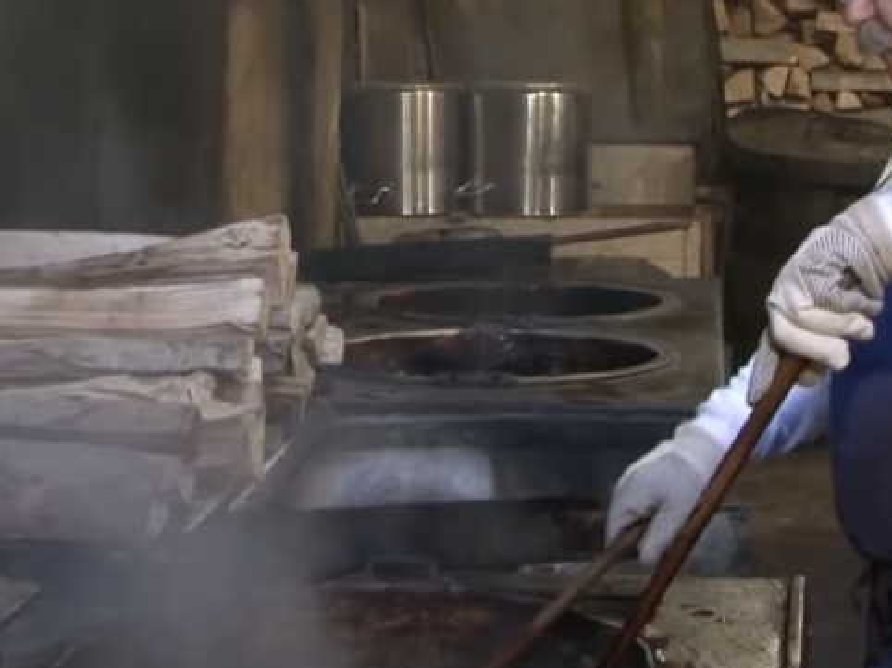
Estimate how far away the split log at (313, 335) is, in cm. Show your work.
Opposite edges: (321, 313), (314, 362)
True size ≈ 10.4 cm
Size in the image = √((321 − 314)² + (362 − 313)²) = 49 px
Focal length ≈ 2000 px
Depth = focal length × true size / size in the image = 2000 × 10.4 / 49 = 424.5 cm
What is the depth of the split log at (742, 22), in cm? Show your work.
Opposite edges: (740, 2), (740, 37)
True size ≈ 17.7 cm
Size in the image = 37 − 2 = 35 px
Depth = focal length × true size / size in the image = 2000 × 17.7 / 35 = 1011.4 cm
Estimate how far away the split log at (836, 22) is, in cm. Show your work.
Opposite edges: (815, 24), (854, 30)
True size ≈ 20.3 cm
Size in the image = √((854 − 815)² + (30 − 24)²) = 39 px
Depth = focal length × true size / size in the image = 2000 × 20.3 / 39 = 1041.0 cm
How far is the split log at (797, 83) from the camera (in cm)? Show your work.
Opposite edges: (797, 66), (797, 100)
True size ≈ 17.2 cm
Size in the image = 100 − 66 = 34 px
Depth = focal length × true size / size in the image = 2000 × 17.2 / 34 = 1011.8 cm
